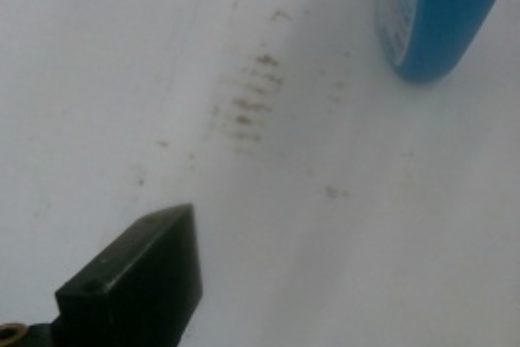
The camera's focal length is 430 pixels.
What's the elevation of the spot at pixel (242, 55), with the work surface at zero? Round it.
0.00 m
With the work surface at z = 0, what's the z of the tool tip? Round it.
0.19 m
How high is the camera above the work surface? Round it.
0.30 m
